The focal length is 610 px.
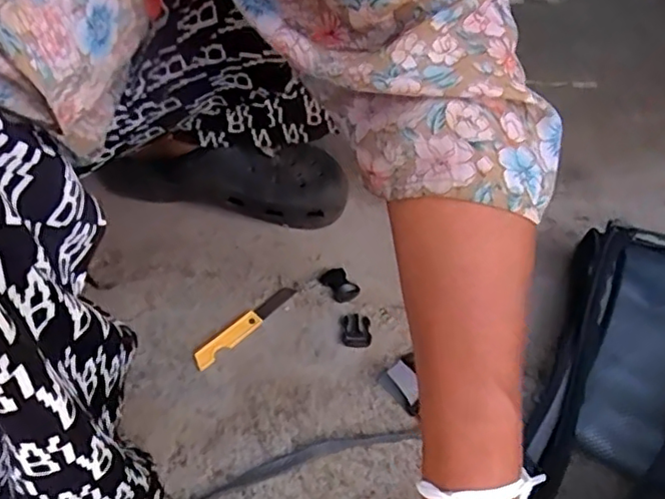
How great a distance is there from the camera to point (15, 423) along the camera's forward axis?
0.203m

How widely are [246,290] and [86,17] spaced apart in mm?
344

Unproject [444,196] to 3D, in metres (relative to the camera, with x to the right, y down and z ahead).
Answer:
(0.050, -0.024, 0.271)

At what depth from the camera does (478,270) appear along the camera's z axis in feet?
0.857

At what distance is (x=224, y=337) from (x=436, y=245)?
12.38 inches

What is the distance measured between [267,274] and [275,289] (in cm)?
2.0

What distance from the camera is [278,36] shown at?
0.291 m

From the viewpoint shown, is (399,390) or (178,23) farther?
(399,390)

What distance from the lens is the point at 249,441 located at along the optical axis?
0.484 m

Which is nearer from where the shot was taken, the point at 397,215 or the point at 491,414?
the point at 491,414

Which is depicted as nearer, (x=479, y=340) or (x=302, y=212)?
(x=479, y=340)

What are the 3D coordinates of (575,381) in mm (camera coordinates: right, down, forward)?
(193, 104, 481)

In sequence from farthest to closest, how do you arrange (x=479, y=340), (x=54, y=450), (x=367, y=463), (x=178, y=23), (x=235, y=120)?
1. (x=235, y=120)
2. (x=367, y=463)
3. (x=178, y=23)
4. (x=479, y=340)
5. (x=54, y=450)

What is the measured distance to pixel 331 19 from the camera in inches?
11.93

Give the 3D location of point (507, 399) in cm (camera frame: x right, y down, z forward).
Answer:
(7.2, 6.2, 25.0)

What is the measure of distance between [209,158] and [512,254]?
1.249 ft

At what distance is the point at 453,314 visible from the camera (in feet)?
0.860

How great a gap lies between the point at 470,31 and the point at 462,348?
14.2cm

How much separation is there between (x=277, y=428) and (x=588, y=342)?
26.7 cm

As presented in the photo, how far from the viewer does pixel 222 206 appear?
0.628m

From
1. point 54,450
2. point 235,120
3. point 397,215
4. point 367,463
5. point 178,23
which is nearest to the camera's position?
point 54,450

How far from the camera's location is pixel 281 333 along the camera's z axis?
0.551 metres

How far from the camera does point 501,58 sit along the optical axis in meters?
0.271
